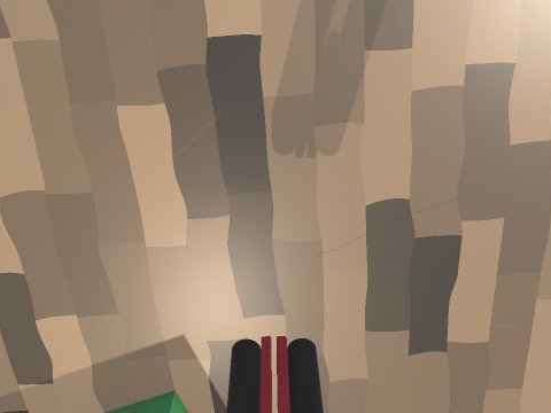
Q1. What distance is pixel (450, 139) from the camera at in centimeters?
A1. 10.8 cm

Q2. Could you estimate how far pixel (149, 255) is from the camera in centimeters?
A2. 12.0 cm

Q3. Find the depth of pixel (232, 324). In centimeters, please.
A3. 12.6 cm

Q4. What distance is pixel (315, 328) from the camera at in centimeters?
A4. 12.6 cm

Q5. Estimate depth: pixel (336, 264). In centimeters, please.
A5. 12.0 cm

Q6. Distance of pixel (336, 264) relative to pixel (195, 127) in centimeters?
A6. 3.8 cm

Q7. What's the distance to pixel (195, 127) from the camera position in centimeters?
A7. 10.9 cm

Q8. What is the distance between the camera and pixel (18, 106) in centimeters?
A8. 10.8 cm

